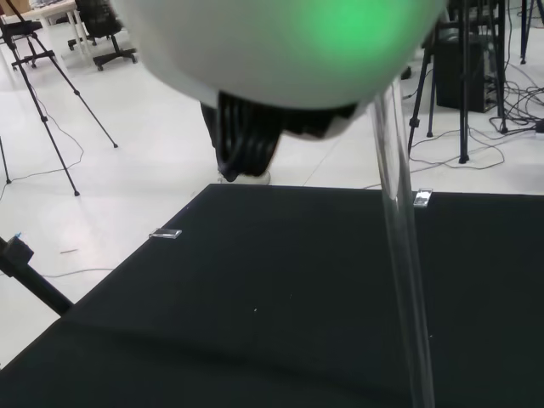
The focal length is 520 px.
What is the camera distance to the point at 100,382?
19.58 inches

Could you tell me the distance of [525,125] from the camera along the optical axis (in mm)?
2580

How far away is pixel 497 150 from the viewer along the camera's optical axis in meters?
2.409

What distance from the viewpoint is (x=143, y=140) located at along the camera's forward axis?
344.6 cm

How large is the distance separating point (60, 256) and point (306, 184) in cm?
114.0

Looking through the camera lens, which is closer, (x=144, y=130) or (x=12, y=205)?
(x=12, y=205)

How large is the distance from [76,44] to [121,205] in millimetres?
5299

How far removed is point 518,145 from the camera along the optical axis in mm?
2407

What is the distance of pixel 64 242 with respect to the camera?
2.410m

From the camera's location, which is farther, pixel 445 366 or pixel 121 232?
pixel 121 232

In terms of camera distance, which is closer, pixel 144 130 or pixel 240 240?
pixel 240 240

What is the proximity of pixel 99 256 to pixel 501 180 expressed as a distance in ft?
5.635

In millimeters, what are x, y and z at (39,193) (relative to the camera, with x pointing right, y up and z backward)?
(-1334, 65, -2973)

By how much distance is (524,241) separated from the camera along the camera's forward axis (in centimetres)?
56.7

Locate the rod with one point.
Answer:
(404,254)

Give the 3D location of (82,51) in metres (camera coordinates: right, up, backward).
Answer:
(-2.350, 1.886, -6.425)

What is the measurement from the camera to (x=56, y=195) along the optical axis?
2.903 meters

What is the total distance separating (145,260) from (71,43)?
7251mm
